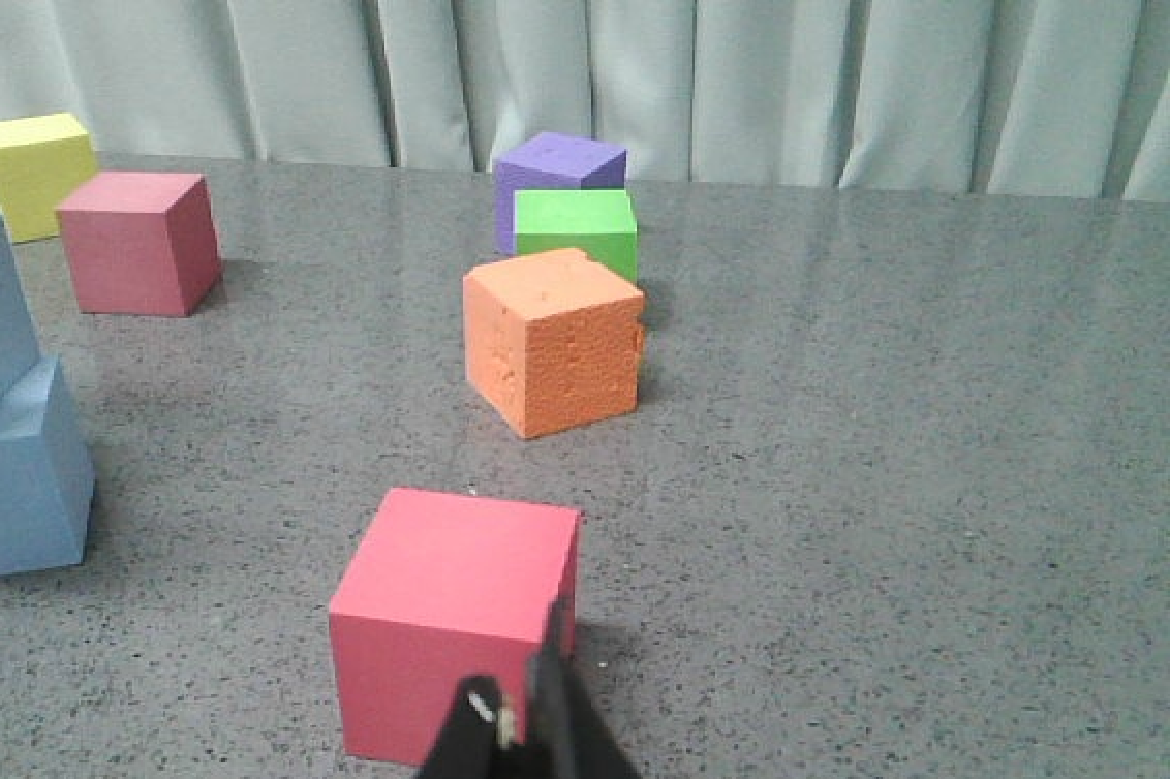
A pointer held at the purple cube at <552, 160> should indicate the smooth block at <139, 228>. Which way in the image does it aim horizontally, left or right?
Options: right | left
left

Where should a robot be, left or right of the smooth block at <139, 228>, to pull it away from the side edge of the picture it's nearest?
Options: right | left
right

